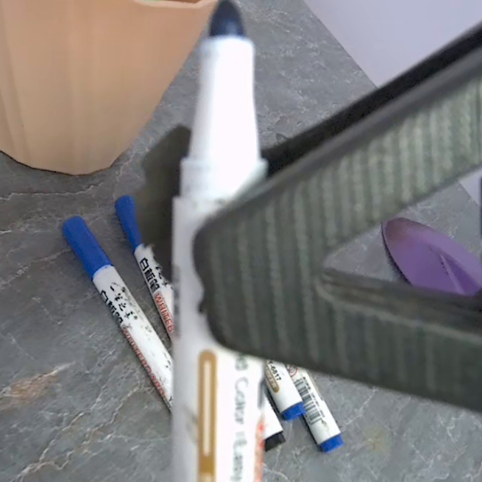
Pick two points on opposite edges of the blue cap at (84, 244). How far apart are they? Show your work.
Actual size ≈ 3.3 cm
Edge pixels: (68, 219), (100, 269)
Size in pixels = √((100 - 68)² + (269 - 219)²) = 59 px
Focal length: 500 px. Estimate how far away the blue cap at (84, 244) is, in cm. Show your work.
Distance = focal length × actual size / size in pixels = 500 × 3.3 / 59 = 28.0 cm
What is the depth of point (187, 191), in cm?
6.2
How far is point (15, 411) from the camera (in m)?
0.219
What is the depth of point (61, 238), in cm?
28.1
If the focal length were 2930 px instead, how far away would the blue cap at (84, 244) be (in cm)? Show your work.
Distance = focal length × actual size / size in pixels = 2930 × 3.3 / 59 = 163.9 cm
